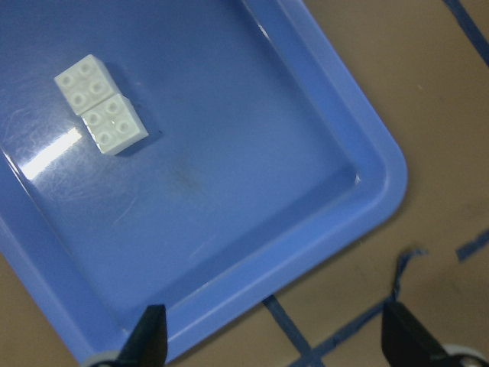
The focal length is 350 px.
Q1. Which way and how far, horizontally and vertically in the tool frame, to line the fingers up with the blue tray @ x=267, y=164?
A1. right by 0.004 m, up by 0.063 m

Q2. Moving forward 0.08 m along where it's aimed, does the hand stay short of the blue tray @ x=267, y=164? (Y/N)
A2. Y

